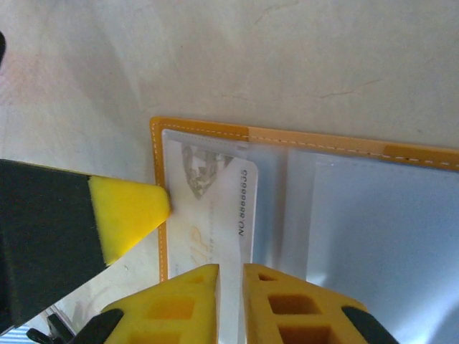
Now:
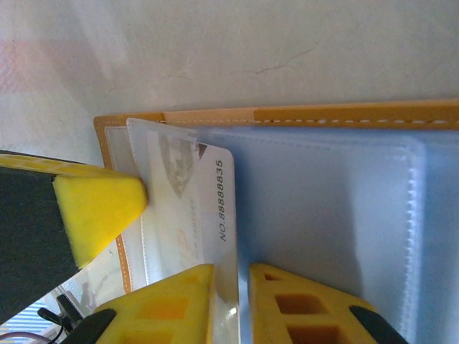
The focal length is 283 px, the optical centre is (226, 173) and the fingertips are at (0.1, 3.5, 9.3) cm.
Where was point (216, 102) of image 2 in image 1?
[273, 122]
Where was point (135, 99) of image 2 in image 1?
[181, 115]
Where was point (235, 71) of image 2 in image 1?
[298, 94]
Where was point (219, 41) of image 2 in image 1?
[283, 67]
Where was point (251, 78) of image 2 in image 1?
[314, 101]
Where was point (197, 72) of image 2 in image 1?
[255, 93]
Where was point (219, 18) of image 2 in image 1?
[286, 48]
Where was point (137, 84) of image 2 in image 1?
[184, 102]
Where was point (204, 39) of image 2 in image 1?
[266, 65]
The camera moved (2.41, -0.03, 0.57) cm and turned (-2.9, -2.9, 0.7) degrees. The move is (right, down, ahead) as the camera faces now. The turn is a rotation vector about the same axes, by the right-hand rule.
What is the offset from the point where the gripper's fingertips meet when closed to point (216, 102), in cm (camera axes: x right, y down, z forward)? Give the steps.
In image 1: (273, 122)
Lens distortion: small
Without the rotation = (273, 122) rotated by (2.9, 2.9, -0.7) degrees = (288, 106)
Disparity in x = 288 - 216 = 72 px
Pixels from centre = 288 - 226 = 62 px
Depth = (focal length · move right - pixels from centre · move ahead) / disparity = (283 · 2.41 - 62 · 0.57) / 72 = (682.03 - 35.34) / 72 = 646.69 / 72 = 9.0 cm
Right of the camera = (x - centre x) · depth / focal length = (216 - 226) · 9.0 / 283 = -0.3 cm
Down from the camera = (y - centre y) · depth / focal length = (102 - 173) · 9.0 / 283 = -2.3 cm
From the fingertips = (right, down, depth) - fingertips = (-0.3, -2.3, 9.0) - (0.1, 3.5, 9.3) = (-0.4, -5.8, -0.3) cm
Between the fingers? no
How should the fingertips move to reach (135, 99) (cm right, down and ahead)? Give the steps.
In image 1: (181, 115)
Lens distortion: small
Without the rotation = (181, 115) rotated by (2.9, 2.9, -0.7) degrees = (194, 101)
Disparity in x = 194 - 135 = 59 px
Pixels from centre = 194 - 226 = -32 px
Depth = (focal length · move right - pixels from centre · move ahead) / disparity = (283 · 2.41 - (-32) · 0.57) / 59 = (682.03 - (-18.24)) / 59 = 700.27 / 59 = 11.9 cm
Right of the camera = (x - centre x) · depth / focal length = (135 - 226) · 11.9 / 283 = -3.8 cm
Down from the camera = (y - centre y) · depth / focal length = (99 - 173) · 11.9 / 283 = -3.1 cm
From the fingertips = (right, down, depth) - fingertips = (-3.8, -3.1, 11.9) - (0.1, 3.5, 9.3) = (-3.9, -6.6, 2.6) cm
Between the fingers? no
